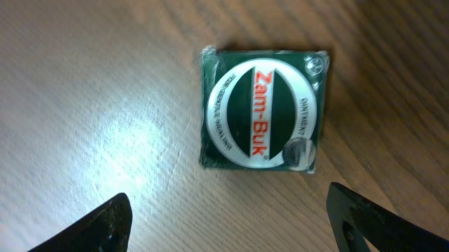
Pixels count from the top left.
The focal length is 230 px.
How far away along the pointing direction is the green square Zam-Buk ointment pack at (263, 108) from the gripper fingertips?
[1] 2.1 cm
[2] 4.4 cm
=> [2] 4.4 cm
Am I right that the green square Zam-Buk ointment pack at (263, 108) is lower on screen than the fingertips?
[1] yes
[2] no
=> [2] no
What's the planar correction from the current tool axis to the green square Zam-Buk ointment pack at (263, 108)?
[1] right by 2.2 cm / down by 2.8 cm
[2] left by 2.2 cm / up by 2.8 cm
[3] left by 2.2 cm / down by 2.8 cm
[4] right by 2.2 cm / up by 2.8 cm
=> [4] right by 2.2 cm / up by 2.8 cm
